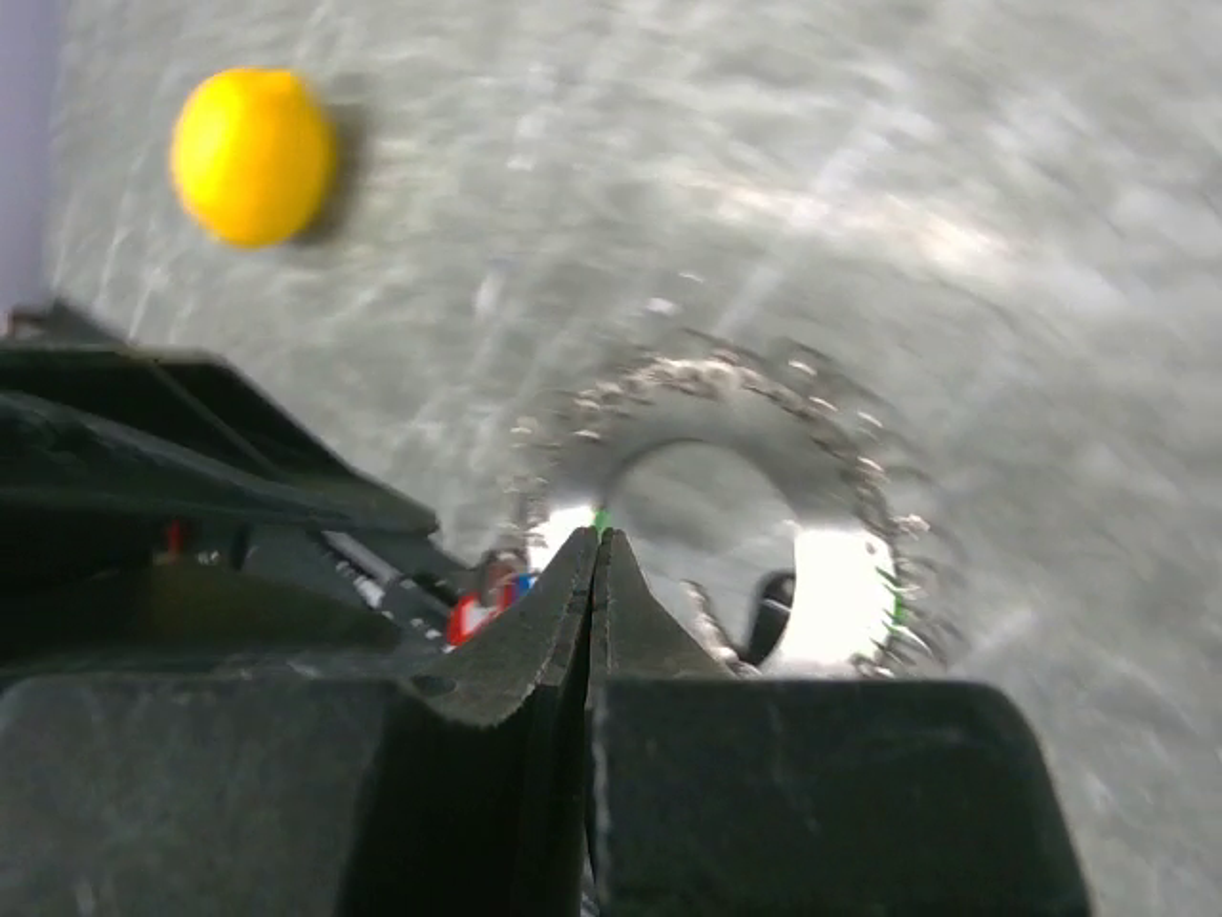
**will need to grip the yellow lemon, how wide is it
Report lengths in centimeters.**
7.3 centimeters

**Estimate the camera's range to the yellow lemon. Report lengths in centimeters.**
33.1 centimeters

